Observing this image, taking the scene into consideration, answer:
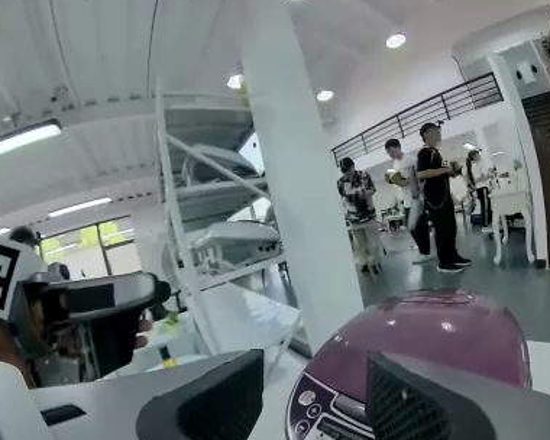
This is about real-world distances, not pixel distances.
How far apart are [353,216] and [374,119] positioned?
17.838 ft

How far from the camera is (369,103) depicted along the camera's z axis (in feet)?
21.226

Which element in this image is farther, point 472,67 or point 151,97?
point 472,67

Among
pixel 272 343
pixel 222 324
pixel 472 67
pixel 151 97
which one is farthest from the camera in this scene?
pixel 472 67

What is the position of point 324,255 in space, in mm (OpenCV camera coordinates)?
(224, 159, 955)

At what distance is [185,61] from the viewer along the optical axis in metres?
1.839

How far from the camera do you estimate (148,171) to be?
3.931 m

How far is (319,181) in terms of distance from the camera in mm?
986

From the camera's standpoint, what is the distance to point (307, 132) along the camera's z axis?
3.272ft

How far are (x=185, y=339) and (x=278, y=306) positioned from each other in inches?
27.30

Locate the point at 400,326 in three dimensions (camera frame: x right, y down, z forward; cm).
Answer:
(16.0, 13.7, 23.2)

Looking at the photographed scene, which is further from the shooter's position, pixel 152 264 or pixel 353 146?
pixel 353 146

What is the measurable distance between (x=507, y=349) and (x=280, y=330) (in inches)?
44.87

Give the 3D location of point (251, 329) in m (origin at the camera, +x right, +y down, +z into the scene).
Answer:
(-0.161, 0.657, 1.237)

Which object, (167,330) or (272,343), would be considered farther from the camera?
(167,330)

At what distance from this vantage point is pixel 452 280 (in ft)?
5.848

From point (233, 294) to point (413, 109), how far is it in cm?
682.7

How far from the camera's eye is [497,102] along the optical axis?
335.5 cm

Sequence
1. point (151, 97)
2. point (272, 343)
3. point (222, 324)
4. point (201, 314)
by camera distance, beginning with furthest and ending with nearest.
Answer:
point (151, 97)
point (222, 324)
point (272, 343)
point (201, 314)

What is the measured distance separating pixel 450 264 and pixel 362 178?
1574mm

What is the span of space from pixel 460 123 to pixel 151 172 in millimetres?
7247

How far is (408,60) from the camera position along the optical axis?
5111mm

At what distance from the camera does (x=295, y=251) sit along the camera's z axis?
0.979m
